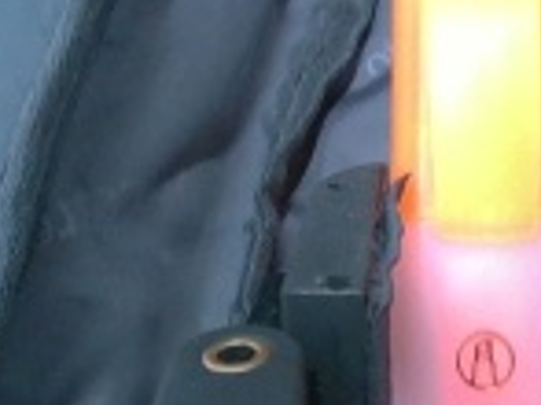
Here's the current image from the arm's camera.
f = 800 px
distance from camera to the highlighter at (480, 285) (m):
0.095
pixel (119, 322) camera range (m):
0.135
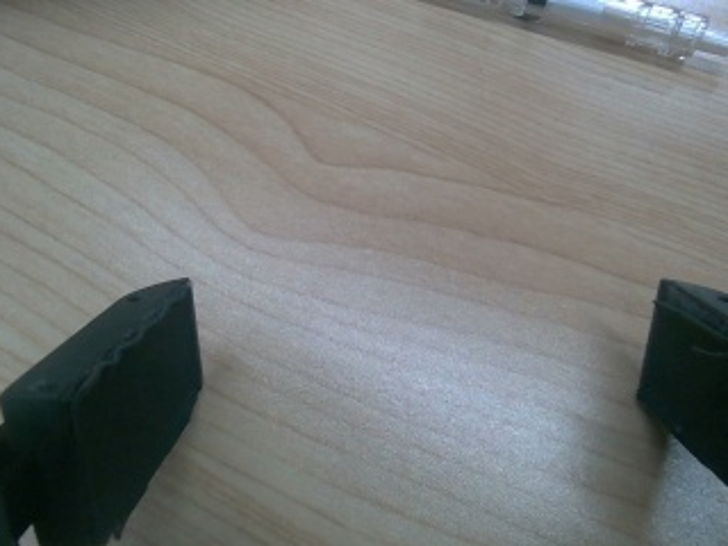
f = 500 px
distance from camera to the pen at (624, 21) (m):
0.136
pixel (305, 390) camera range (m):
0.097
